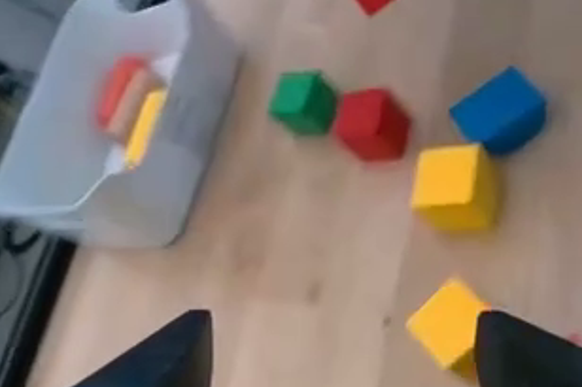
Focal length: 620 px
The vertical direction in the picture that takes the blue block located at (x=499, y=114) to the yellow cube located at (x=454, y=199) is down.
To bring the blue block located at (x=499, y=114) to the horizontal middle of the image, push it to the left.
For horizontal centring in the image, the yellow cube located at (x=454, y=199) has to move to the left.
